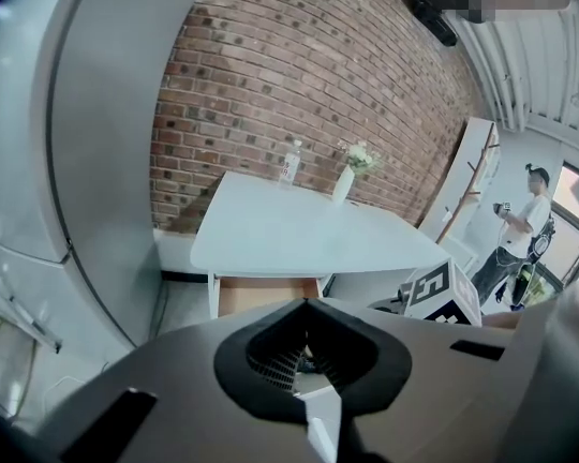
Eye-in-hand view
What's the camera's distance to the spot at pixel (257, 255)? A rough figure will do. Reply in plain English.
I'd say 31 cm.

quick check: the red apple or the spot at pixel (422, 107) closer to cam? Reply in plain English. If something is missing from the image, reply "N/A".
N/A

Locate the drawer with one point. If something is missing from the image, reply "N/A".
(263, 295)

